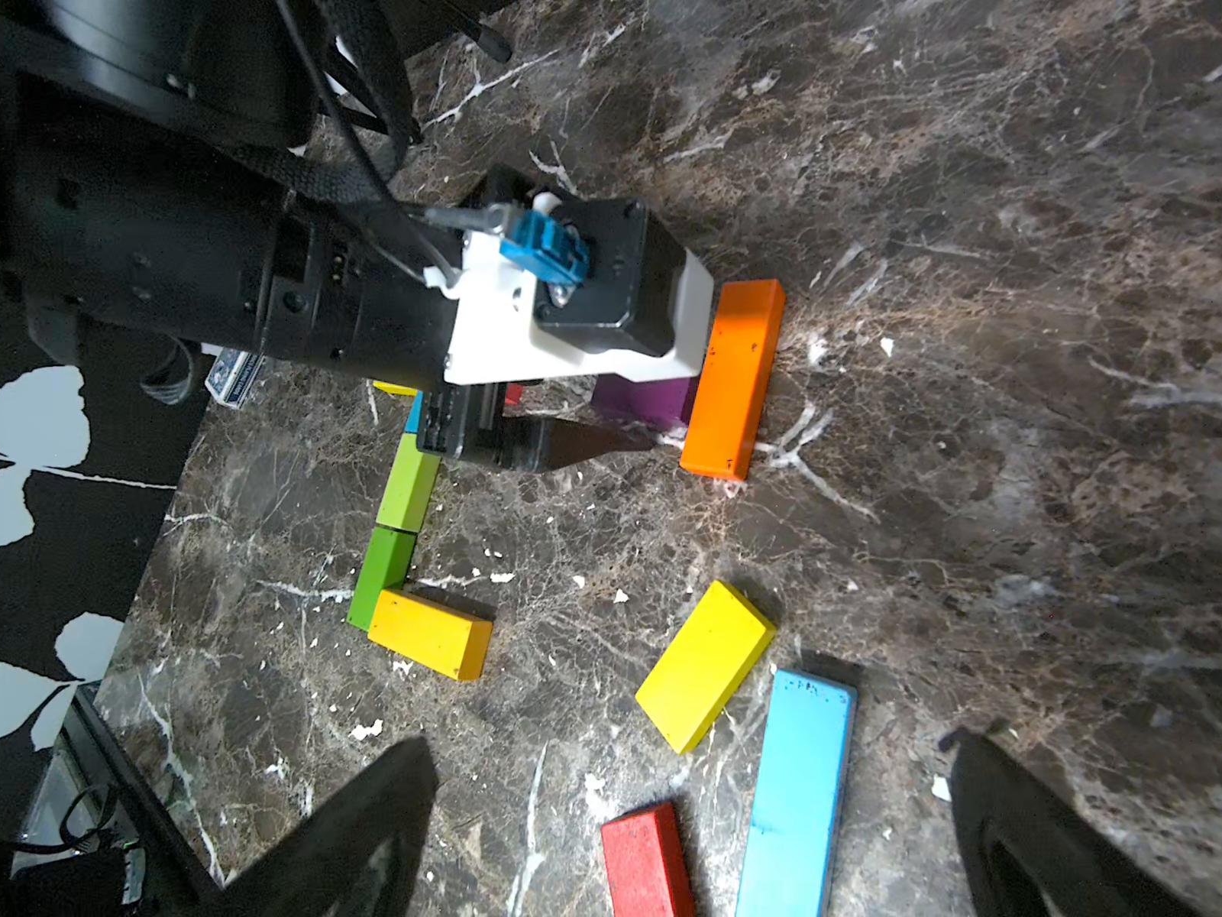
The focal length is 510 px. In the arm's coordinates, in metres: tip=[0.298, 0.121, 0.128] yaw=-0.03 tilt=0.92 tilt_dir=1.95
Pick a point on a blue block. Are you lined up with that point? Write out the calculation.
Blue block: at (807, 727)
Where the gripper would land if lowered vertically: (825, 723)
Error right in the picture ≈ -0.007 m
Error up in the picture ≈ -0.001 m
Picture right, in the arm's axes = (cos(yaw), sin(yaw)) = (cos(-0.03), sin(-0.03)) = (1.000, -0.030)
Picture up, in the arm's axes = (-sin(yaw), cos(yaw)) = (0.030, 1.000)
Move = error right × picture right + error up × picture up = -0.007 × (1.000, -0.030) + (-0.001) × (0.030, 1.000) = (-0.007, -0.001) m
New position = tip + move = (0.298, 0.121) + (-0.007, -0.001) = (0.291, 0.120) m
Length of the move = √((-0.007)² + (-0.001)²) = 0.007 m
Lined up (within 0.02 m)? 0.007 < 0.02, so yes
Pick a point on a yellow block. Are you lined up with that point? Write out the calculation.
Yellow block: at (725, 635)
Where the gripper would land if lowered vertically: (825, 723)
Error right in the picture ≈ -0.038 m
Error up in the picture ≈ 0.029 m
Picture right, in the arm's axes = (cos(yaw), sin(yaw)) = (cos(-0.03), sin(-0.03)) = (1.000, -0.030)
Picture up, in the arm's axes = (-sin(yaw), cos(yaw)) = (0.030, 1.000)
Move = error right × picture right + error up × picture up = -0.038 × (1.000, -0.030) + 0.029 × (0.030, 1.000) = (-0.037, 0.030) m
New position = tip + move = (0.298, 0.121) + (-0.037, 0.030) = (0.261, 0.151) m
Length of the move = √((-0.037)² + 0.030²) = 0.048 m
Lined up (within 0.02 m)? 0.048 ≥ 0.02, so no
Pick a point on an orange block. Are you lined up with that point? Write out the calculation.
Orange block: at (751, 300)
Where the gripper would land if lowered vertically: (825, 723)
Error right in the picture ≈ -0.017 m
Error up in the picture ≈ 0.170 m
Picture right, in the arm's axes = (cos(yaw), sin(yaw)) = (cos(-0.03), sin(-0.03)) = (1.000, -0.030)
Picture up, in the arm's axes = (-sin(yaw), cos(yaw)) = (0.030, 1.000)
Move = error right × picture right + error up × picture up = -0.017 × (1.000, -0.030) + 0.170 × (0.030, 1.000) = (-0.012, 0.171) m
New position = tip + move = (0.298, 0.121) + (-0.012, 0.171) = (0.286, 0.292) m
Length of the move = √((-0.012)² + 0.171²) = 0.171 m
Lined up (within 0.02 m)? 0.171 ≥ 0.02, so no
